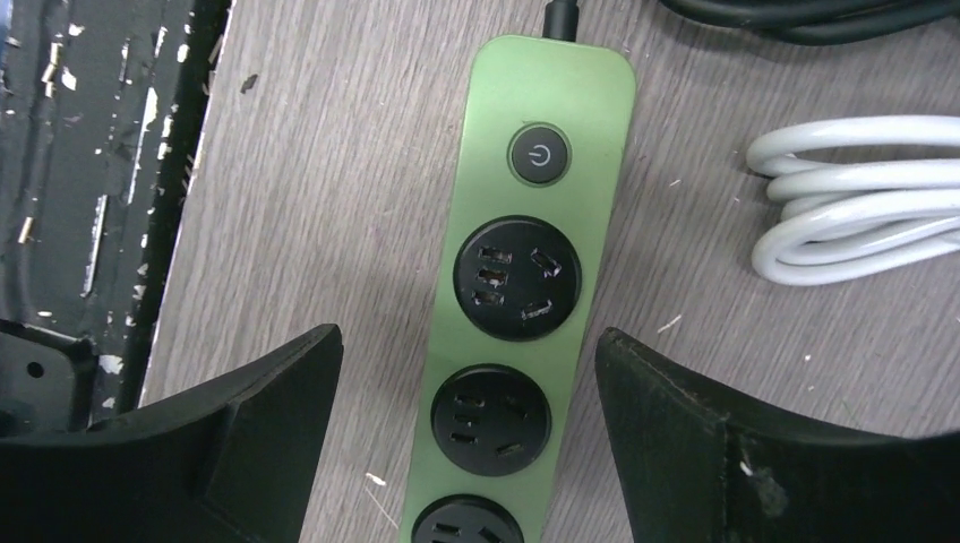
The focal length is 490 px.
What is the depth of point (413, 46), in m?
0.159
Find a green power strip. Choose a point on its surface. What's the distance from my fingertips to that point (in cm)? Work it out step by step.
Where the fingertips would meet: at (464, 337), depth ≈ 14.9 cm
Green power strip: at (531, 102), depth ≈ 13.2 cm
Forward = object depth − fingertip depth = 13.2 − 14.9 = -1.7 cm
Right of the fingertips ≈ 1.9 cm
Down from the fingertips ≈ -6.6 cm
Distance = √(forward² + right² + down²) = √((-1.7)² + 1.9² + (-6.6)²) = 7.1 cm
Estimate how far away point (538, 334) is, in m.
0.142
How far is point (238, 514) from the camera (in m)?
0.087
